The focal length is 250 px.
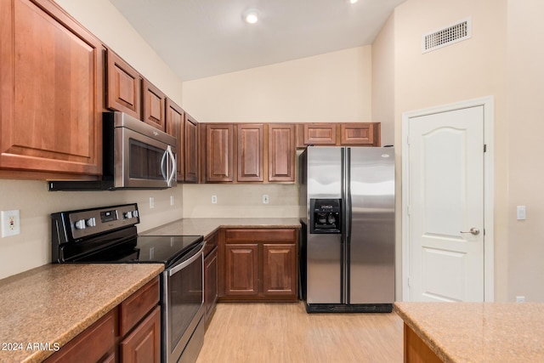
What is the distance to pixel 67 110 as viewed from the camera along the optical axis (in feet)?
3.76

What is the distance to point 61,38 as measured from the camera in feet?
3.67

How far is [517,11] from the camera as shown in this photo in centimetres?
213

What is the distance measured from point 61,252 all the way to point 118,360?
72cm

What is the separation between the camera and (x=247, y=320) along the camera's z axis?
255cm

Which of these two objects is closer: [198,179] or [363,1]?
[363,1]

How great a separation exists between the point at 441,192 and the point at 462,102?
0.87m

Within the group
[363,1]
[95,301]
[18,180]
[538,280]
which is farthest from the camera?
[363,1]

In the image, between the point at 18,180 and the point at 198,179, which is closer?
the point at 18,180

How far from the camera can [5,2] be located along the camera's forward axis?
0.88 metres

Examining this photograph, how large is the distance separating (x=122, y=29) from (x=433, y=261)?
3588mm

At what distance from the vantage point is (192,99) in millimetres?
3506

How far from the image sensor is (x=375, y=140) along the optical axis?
3.19m

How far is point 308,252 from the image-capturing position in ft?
8.84

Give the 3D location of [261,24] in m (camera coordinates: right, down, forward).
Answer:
(-0.11, -1.59, 2.55)

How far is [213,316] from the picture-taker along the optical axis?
8.61 feet

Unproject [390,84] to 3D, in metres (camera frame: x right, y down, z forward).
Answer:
(1.35, -1.10, 2.86)

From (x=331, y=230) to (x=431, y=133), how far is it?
55.3 inches

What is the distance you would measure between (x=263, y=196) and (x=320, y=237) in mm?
1108

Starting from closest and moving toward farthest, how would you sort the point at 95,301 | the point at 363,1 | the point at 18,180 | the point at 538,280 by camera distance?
1. the point at 95,301
2. the point at 18,180
3. the point at 538,280
4. the point at 363,1

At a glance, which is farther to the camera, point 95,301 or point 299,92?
point 299,92

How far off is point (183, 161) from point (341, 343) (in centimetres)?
227

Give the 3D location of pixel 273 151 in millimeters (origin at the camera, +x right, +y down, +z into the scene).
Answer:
(16, -375, 3172)
